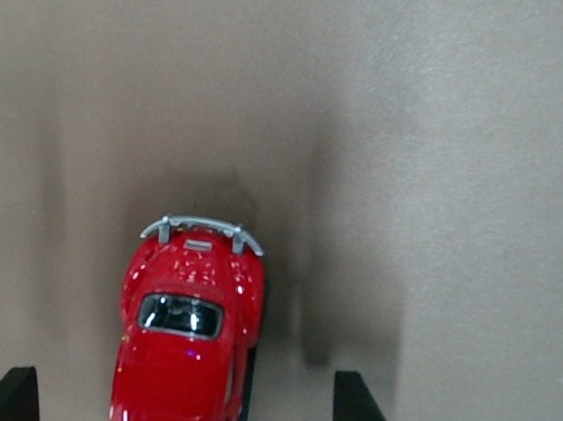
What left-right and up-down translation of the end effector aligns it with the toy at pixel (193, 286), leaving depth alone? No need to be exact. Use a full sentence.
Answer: The horizontal and vertical correction to target the toy at pixel (193, 286) is 2 millimetres right and 36 millimetres up.
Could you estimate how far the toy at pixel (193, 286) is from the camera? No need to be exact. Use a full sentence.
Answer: The toy at pixel (193, 286) lies at roughly 148 millimetres from the camera.
